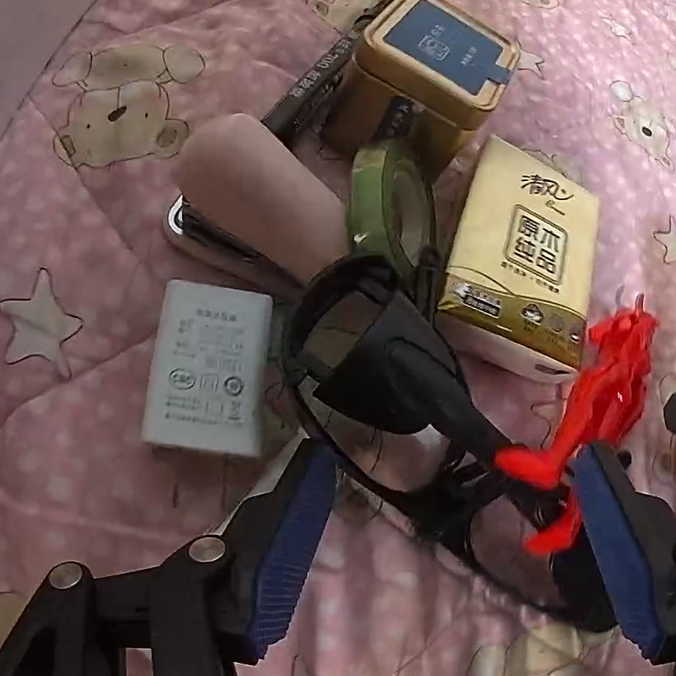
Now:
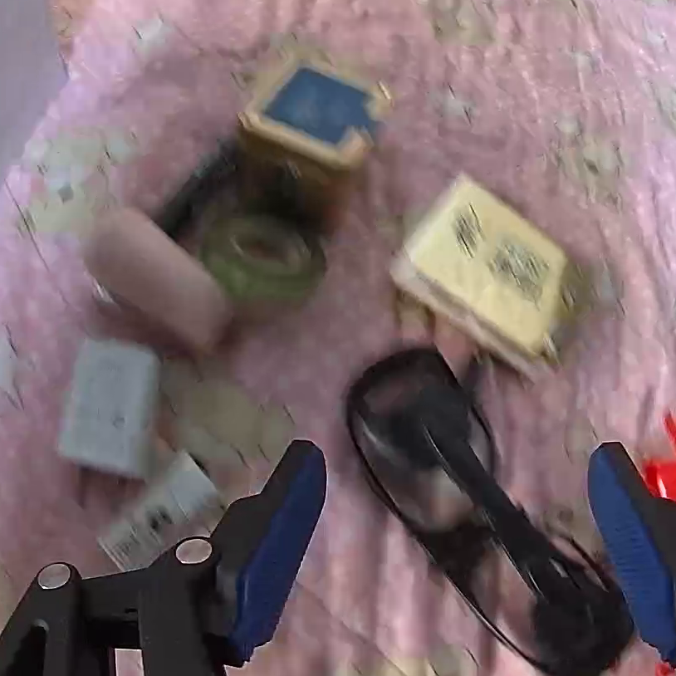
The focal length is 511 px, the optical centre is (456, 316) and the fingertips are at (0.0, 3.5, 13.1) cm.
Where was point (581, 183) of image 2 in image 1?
[642, 145]
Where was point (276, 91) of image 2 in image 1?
[394, 20]
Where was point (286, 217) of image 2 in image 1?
[416, 151]
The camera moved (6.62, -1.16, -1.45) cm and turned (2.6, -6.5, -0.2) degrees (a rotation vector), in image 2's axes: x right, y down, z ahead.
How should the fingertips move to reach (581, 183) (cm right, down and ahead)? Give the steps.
In image 1: (642, 145)
Lens distortion: too large to triangulate
Depth by eye ≈ 27.2 cm
Right of the camera ≈ 7.0 cm
Down from the camera ≈ -7.4 cm
From the fingertips = (right, down, depth) - fingertips = (7.0, -7.4, 27.2) - (0.0, 3.5, 13.1) = (7.0, -10.9, 14.1) cm
Between the fingers? no
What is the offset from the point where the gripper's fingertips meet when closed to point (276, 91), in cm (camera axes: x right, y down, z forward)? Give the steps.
In image 1: (394, 20)
Lens distortion: too large to triangulate
Depth by eye ≈ 16.7 cm
Right of the camera ≈ -6.6 cm
Down from the camera ≈ -8.3 cm
From the fingertips = (right, down, depth) - fingertips = (-6.6, -8.3, 16.7) - (0.0, 3.5, 13.1) = (-6.6, -11.8, 3.6) cm
Between the fingers? no
